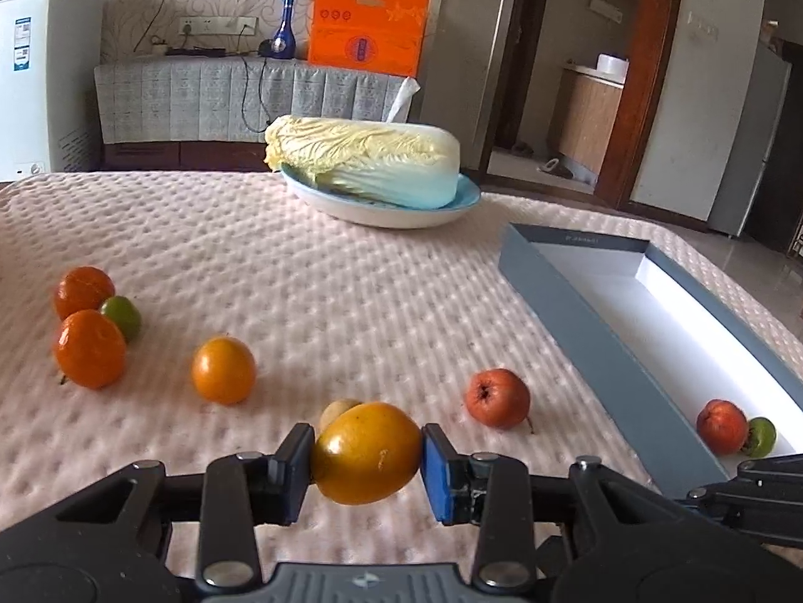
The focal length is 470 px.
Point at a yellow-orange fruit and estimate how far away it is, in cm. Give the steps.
Position in the image: (366, 453)
Endpoints: (367, 402), (367, 504)
Apparent span = 504 - 402 = 102 px
Real span ~ 3.2 cm
Distance from the camera = focal length * real span / apparent span = 470 * 3.2 / 102 = 14.7 cm
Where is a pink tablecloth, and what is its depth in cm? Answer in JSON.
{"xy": [307, 284], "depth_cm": 32.7}
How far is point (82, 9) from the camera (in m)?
1.258
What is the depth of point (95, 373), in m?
0.202
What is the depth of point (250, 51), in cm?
177.7
